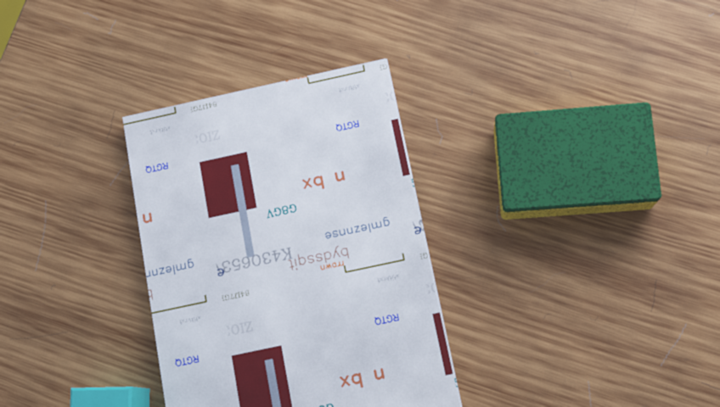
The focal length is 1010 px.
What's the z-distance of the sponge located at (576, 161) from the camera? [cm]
57.1 centimetres.
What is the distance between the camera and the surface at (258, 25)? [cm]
63.9 centimetres.
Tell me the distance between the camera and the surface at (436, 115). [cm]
61.4 centimetres.
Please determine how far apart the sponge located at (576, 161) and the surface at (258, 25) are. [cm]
21.8 centimetres.
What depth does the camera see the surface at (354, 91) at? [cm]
61.3 centimetres.
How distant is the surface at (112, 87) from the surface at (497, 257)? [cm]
26.5 centimetres.
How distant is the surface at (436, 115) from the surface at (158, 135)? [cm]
17.1 centimetres.
